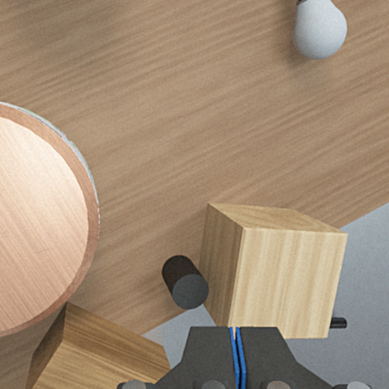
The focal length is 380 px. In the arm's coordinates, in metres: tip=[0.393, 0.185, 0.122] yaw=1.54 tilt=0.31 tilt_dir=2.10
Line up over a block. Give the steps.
Block: pixel (93, 354)
Where the gripper would land: (164, 248)
Offset right in the picture ≈ -0.035 m
Offset up in the picture ≈ -0.028 m
Picture right, in the arm's axes = (cos(yaw), sin(yaw)) = (cos(1.54), sin(1.54)) = (0.031, 1.000)
Picture up, in the arm's axes = (-sin(yaw), cos(yaw)) = (-1.000, 0.031)
Move = offset right × picture right + offset up × picture up = -0.035 × (0.031, 1.000) + (-0.028) × (-1.000, 0.031) = (0.027, -0.036) m
Goal = tip + move = (0.393, 0.185) + (0.027, -0.036) = (0.420, 0.149) m
Length of the move = √(0.027² + (-0.036)²) = 0.045 m
Lined up before the move (within 0.02 m)? 0.045 ≥ 0.02, so no
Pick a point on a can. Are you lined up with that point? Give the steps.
Can: pixel (2, 218)
Where the gripper would land: (164, 248)
Offset right in the picture ≈ -0.062 m
Offset up in the picture ≈ 0.028 m
Picture right, in the arm's axes = (cos(yaw), sin(yaw)) = (cos(1.54), sin(1.54)) = (0.031, 1.000)
Picture up, in the arm's axes = (-sin(yaw), cos(yaw)) = (-1.000, 0.031)
Move = offset right × picture right + offset up × picture up = -0.062 × (0.031, 1.000) + 0.028 × (-1.000, 0.031) = (-0.030, -0.061) m
Goal = tip + move = (0.393, 0.185) + (-0.030, -0.061) = (0.363, 0.124) m
Length of the move = √((-0.030)² + (-0.061)²) = 0.068 m
Lined up (within 0.02 m)? 0.068 ≥ 0.02, so no
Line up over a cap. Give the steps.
Cap: pixel (185, 282)
Where the gripper would land: (164, 248)
Offset right in the picture ≈ 0.003 m
Offset up in the picture ≈ -0.007 m
Picture right, in the arm's axes = (cos(yaw), sin(yaw)) = (cos(1.54), sin(1.54)) = (0.031, 1.000)
Picture up, in the arm's axes = (-sin(yaw), cos(yaw)) = (-1.000, 0.031)
Move = offset right × picture right + offset up × picture up = 0.003 × (0.031, 1.000) + (-0.007) × (-1.000, 0.031) = (0.007, 0.003) m
Goal = tip + move = (0.393, 0.185) + (0.007, 0.003) = (0.400, 0.188) m
Length of the move = √(0.007² + 0.003²) = 0.008 m
Lined up before the move (within 0.02 m)? 0.008 < 0.02, so yes
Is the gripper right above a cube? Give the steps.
Cube: pixel (271, 269)
Where the gripper would land: (164, 248)
Offset right in the picture ≈ 0.032 m
Offset up in the picture ≈ 0.004 m
Picture right, in the arm's axes = (cos(yaw), sin(yaw)) = (cos(1.54), sin(1.54)) = (0.031, 1.000)
Picture up, in the arm's axes = (-sin(yaw), cos(yaw)) = (-1.000, 0.031)
Move = offset right × picture right + offset up × picture up = 0.032 × (0.031, 1.000) + 0.004 × (-1.000, 0.031) = (-0.003, 0.032) m
Goal = tip + move = (0.393, 0.185) + (-0.003, 0.032) = (0.390, 0.217) m
Length of the move = √((-0.003)² + 0.032²) = 0.032 m
Lined up (within 0.02 m)? 0.032 ≥ 0.02, so no
